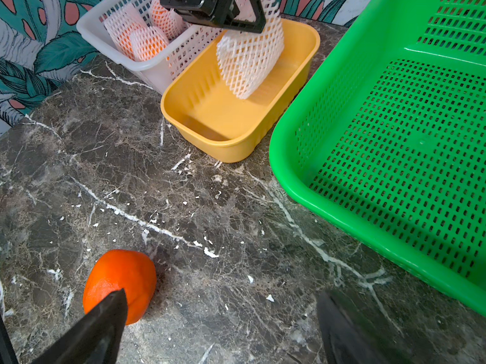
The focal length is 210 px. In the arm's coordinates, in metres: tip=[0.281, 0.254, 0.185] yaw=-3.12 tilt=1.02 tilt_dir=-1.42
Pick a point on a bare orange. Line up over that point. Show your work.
Bare orange: at (121, 279)
Going straight down, the gripper lands at: (251, 310)
Error right in the picture ≈ -0.127 m
Error up in the picture ≈ 0.023 m
Picture right, in the arm's axes = (cos(yaw), sin(yaw)) = (cos(-3.12), sin(-3.12)) = (-1.000, -0.022)
Picture up, in the arm's axes = (-sin(yaw), cos(yaw)) = (0.022, -1.000)
Move = error right × picture right + error up × picture up = -0.127 × (-1.000, -0.022) + 0.023 × (0.022, -1.000) = (0.128, -0.020) m
Goal = tip + move = (0.281, 0.254) + (0.128, -0.020) = (0.409, 0.234) m
Distance to move = √(0.128² + (-0.020)²) = 0.130 m
Lined up to begin with (within 0.02 m)? 0.130 ≥ 0.02, so no
